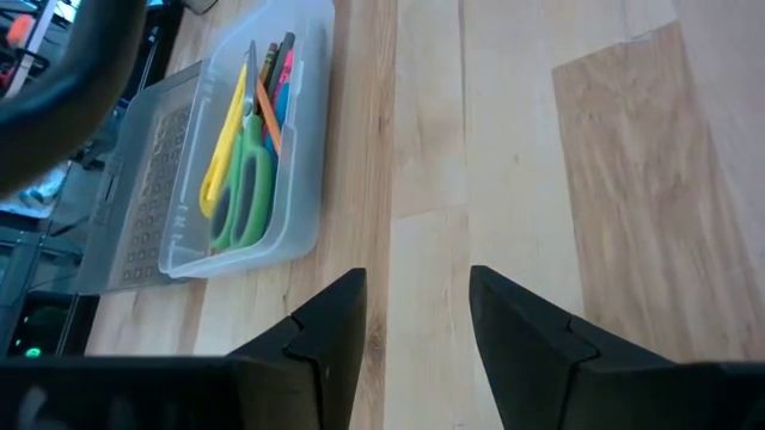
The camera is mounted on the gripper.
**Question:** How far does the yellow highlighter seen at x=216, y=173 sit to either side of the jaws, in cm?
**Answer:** 14.0 centimeters to the left to line up with the yellow highlighter seen at x=216, y=173.

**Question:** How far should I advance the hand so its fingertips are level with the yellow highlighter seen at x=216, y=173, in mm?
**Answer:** The yellow highlighter seen at x=216, y=173: 193 millimeters.

